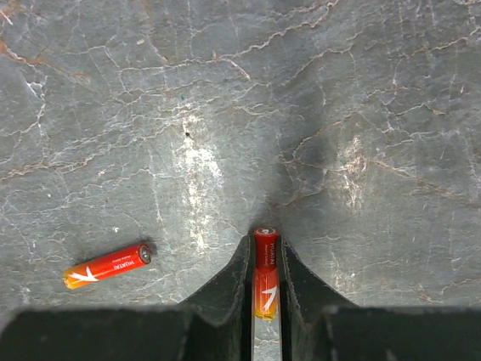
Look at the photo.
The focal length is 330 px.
> longest dimension the orange-red battery at <132, 257>
In centimeters, please. Don't use digits.
four centimetres
